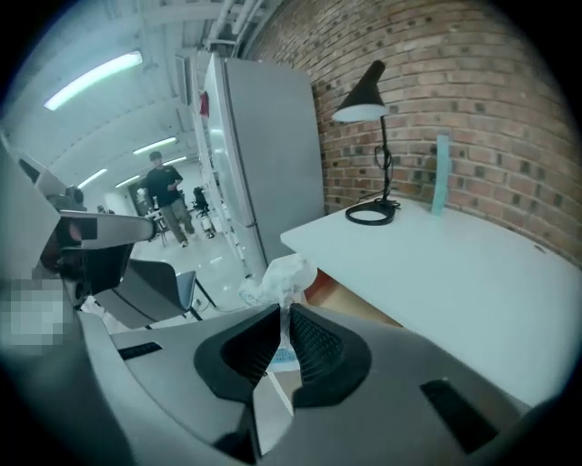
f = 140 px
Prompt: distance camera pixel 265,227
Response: 27.5 inches

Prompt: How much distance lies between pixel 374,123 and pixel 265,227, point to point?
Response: 29.2 inches

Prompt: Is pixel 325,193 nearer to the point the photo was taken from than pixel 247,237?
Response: no

